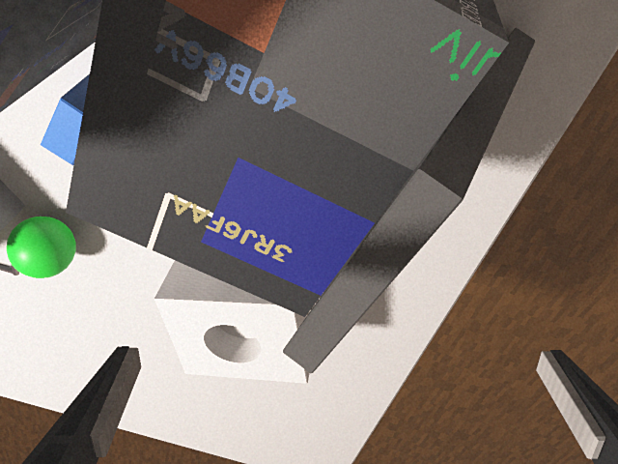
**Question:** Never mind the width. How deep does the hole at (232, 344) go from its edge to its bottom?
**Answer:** Roughly 2.0 centimetres.

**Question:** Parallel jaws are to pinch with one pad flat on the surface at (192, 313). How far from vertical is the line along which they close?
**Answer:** Roughly 0°.

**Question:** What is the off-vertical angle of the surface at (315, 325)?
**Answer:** Roughly 73°.

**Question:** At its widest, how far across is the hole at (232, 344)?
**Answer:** Roughly 3.6 centimetres.

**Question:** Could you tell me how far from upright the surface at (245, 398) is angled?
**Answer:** Roughly 90°.

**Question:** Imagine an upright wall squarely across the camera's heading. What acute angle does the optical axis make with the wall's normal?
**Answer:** Roughly 49°.

